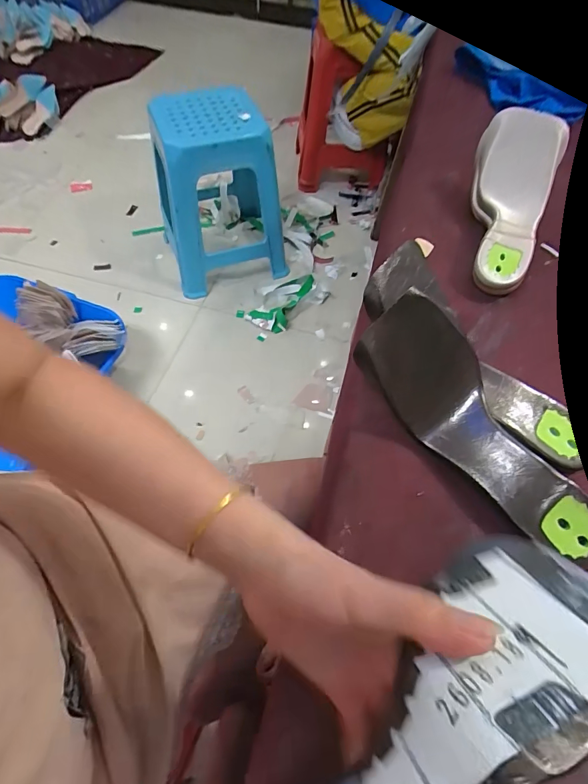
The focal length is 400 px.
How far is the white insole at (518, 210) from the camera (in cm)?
46.6
